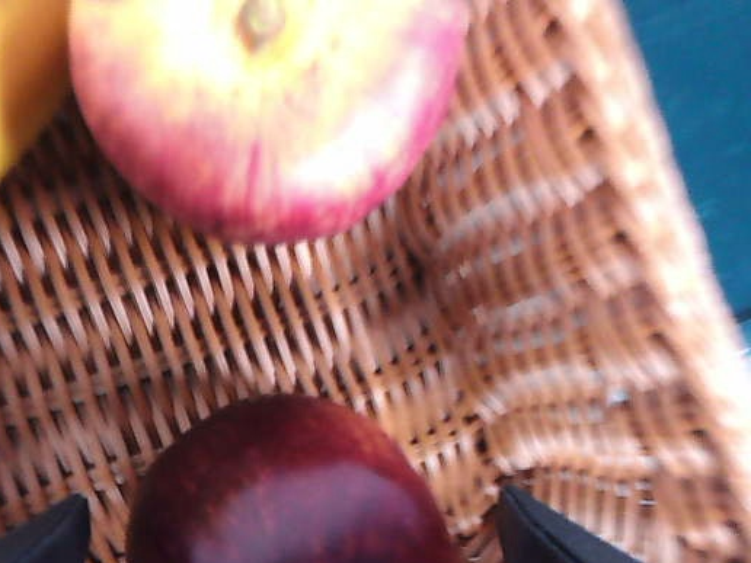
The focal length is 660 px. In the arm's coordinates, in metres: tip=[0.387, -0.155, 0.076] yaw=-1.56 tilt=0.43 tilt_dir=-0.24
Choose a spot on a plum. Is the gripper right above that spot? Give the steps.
Plum: at (293, 547)
Going straight down, the gripper lands at: (301, 508)
Gap right in the image ≈ -0.003 m
Gap up in the image ≈ -0.003 m
Image right, in the arm's axes = (cos(yaw), sin(yaw)) = (cos(-1.56), sin(-1.56)) = (0.011, -1.000)
Image up, in the arm's axes = (-sin(yaw), cos(yaw)) = (1.000, 0.011)
Move = gap right × image right + gap up × image up = -0.003 × (0.011, -1.000) + (-0.003) × (1.000, 0.011) = (-0.003, 0.003) m
New position = tip + move = (0.387, -0.155) + (-0.003, 0.003) = (0.384, -0.152) m
Distance to move = √((-0.003)² + 0.003²) = 0.004 m
Lined up (within 0.02 m)? 0.004 < 0.02, so yes
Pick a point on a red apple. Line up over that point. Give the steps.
Red apple: at (265, 109)
Going straight down, the gripper lands at: (301, 508)
Gap right in the image ≈ -0.008 m
Gap up in the image ≈ 0.065 m
Image right, in the arm's axes = (cos(yaw), sin(yaw)) = (cos(-1.56), sin(-1.56)) = (0.011, -1.000)
Image up, in the arm's axes = (-sin(yaw), cos(yaw)) = (1.000, 0.011)
Move = gap right × image right + gap up × image up = -0.008 × (0.011, -1.000) + 0.065 × (1.000, 0.011) = (0.065, 0.009) m
New position = tip + move = (0.387, -0.155) + (0.065, 0.009) = (0.452, -0.146) m
Distance to move = √(0.065² + 0.009²) = 0.066 m
Lined up before the move (within 0.02 m)? 0.066 ≥ 0.02, so no
